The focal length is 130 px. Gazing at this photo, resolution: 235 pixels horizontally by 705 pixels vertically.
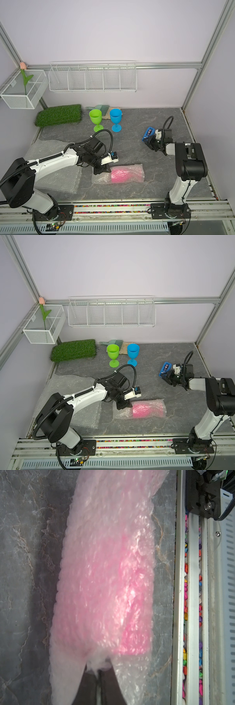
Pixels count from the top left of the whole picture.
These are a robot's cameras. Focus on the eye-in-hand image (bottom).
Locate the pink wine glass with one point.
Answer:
(112, 592)

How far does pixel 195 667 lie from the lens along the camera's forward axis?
221mm

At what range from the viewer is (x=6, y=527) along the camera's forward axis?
5.37 inches

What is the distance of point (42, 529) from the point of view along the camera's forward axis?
0.153m

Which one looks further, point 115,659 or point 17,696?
point 17,696

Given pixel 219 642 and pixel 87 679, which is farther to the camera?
pixel 219 642

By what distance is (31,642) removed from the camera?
134 mm

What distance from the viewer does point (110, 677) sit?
0.070m

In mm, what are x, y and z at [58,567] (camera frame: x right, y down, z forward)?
(-74, -24, 155)

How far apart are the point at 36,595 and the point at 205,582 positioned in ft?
0.869

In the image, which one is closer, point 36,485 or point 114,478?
point 114,478

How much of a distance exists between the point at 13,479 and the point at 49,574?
12.2 cm

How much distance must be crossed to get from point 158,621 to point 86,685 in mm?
155

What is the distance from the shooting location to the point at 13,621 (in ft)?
0.425

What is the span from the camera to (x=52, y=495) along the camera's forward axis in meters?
0.162

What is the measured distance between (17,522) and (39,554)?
4.4 centimetres

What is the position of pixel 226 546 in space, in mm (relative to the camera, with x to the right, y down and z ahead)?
(195, -70, 279)

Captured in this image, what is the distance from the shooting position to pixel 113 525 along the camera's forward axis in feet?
0.291
